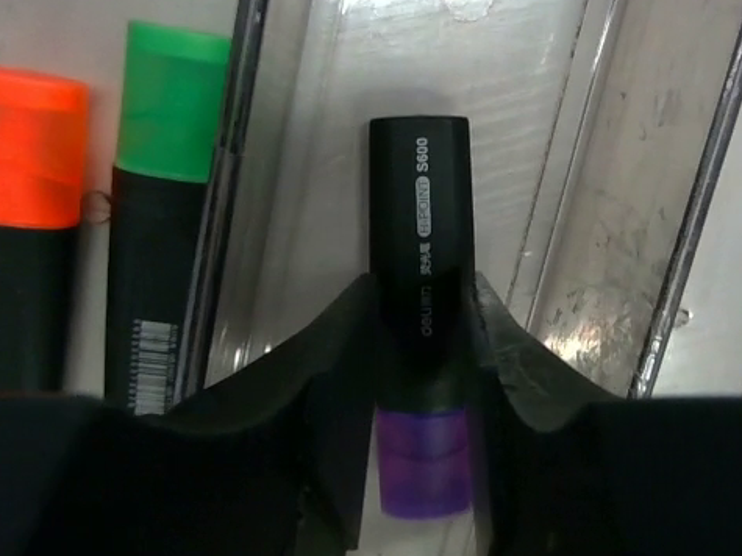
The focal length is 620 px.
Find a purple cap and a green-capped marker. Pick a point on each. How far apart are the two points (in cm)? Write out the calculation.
Purple cap: pixel (424, 450), depth ≈ 14.0 cm
Green-capped marker: pixel (177, 67), depth ≈ 13.0 cm
Offset in the image plane ≈ 9.9 cm
Depth offset = 14.0 - 13.0 = 1.0 cm
Straight-line distance = √(offset in the image plane² + depth offset²) = √(9.9² + 1.0²) = 10.0 cm
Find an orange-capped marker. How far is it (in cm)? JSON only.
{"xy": [21, 122], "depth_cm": 12.7}
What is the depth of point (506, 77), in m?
0.156
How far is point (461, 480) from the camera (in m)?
0.143
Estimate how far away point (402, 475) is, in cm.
14.1
